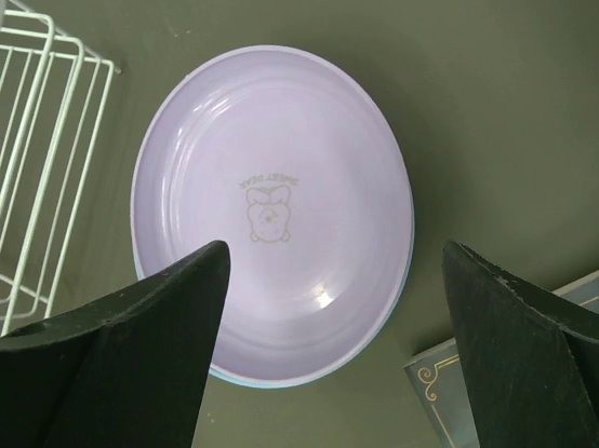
> Which direction, right or left, gets the rack seen at column 56, row 81 over to the lilac plate seen at column 270, row 157?
right
> Which direction on screen, down or up, brings the rack seen at column 56, row 81 to the lilac plate seen at column 270, row 157?
down
